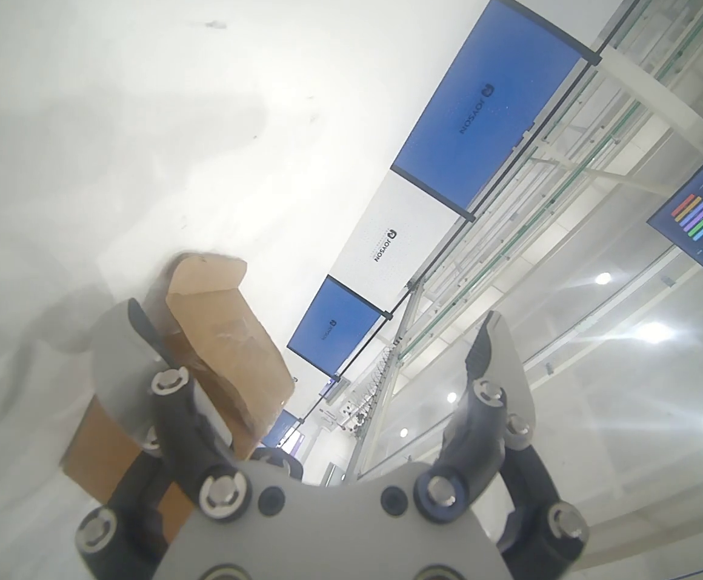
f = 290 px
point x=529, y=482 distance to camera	7.4 centimeters.
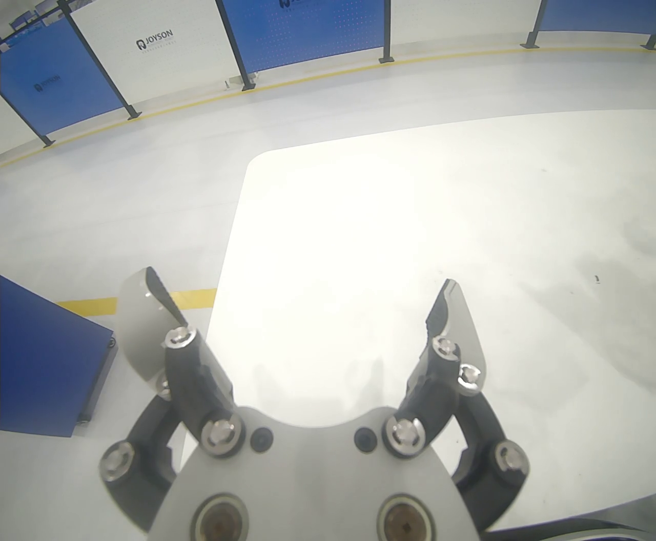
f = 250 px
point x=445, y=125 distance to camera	49.2 centimeters.
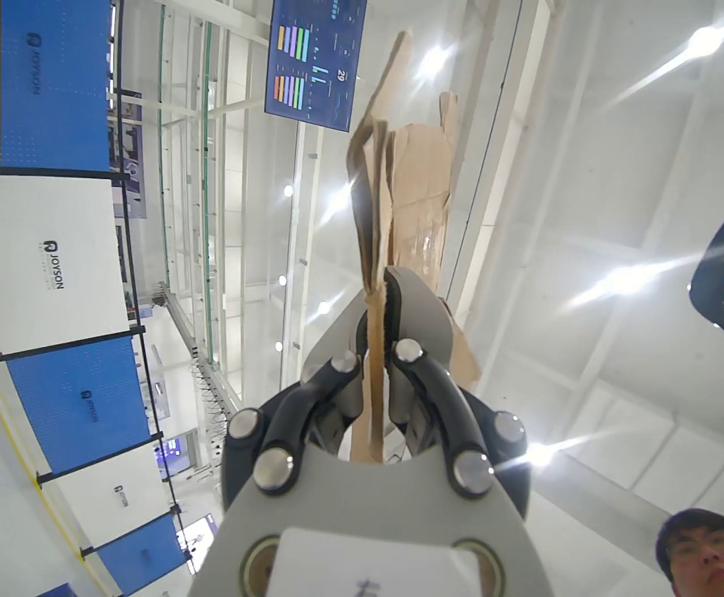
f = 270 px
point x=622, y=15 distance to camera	265.6 centimeters.
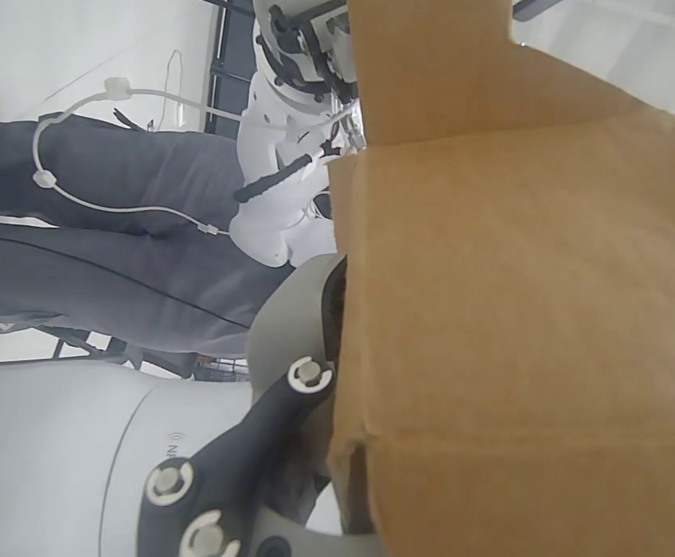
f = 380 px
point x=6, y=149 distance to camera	70.2 centimeters.
